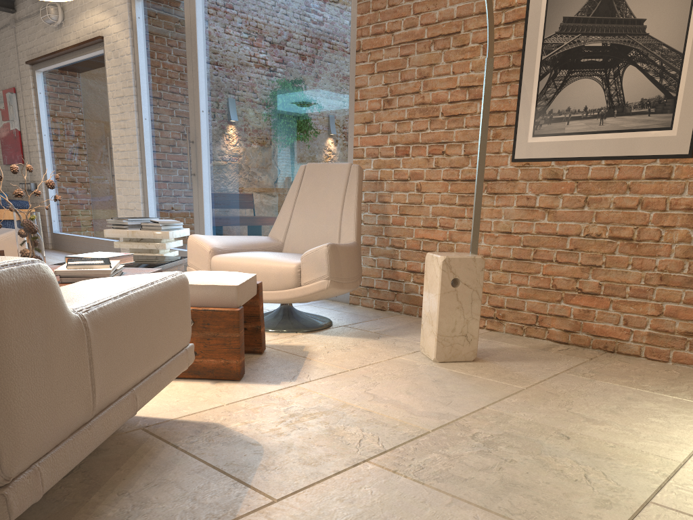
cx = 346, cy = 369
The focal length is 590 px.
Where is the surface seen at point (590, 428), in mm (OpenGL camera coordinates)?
(870, -207, -2103)

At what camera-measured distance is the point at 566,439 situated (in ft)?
6.55

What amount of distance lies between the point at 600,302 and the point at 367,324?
1361 mm

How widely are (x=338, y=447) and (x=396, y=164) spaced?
2591 millimetres

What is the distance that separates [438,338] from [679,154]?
4.63 ft

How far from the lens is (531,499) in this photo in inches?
62.5

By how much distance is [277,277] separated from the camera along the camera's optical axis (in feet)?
10.7

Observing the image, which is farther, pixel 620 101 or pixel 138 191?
pixel 138 191

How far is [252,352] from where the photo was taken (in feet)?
9.72

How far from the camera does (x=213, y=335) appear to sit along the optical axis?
2481mm

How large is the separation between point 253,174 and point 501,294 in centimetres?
258

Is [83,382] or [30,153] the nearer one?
[83,382]

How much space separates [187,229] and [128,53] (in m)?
2.40

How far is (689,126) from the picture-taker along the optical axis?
2722 mm

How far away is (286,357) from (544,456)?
4.75 feet

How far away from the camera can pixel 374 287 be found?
4.23m

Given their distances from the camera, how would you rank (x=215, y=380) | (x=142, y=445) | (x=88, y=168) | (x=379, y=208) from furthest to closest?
(x=88, y=168) > (x=379, y=208) > (x=215, y=380) > (x=142, y=445)

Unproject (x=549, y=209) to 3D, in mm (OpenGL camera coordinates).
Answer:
(1121, 887, -3262)

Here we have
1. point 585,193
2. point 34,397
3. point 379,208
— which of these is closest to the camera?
point 34,397

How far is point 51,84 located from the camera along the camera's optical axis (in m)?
7.30

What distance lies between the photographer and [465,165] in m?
3.56

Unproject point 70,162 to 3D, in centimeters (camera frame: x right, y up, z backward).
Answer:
(-344, 259, -735)

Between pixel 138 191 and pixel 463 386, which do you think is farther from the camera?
pixel 138 191
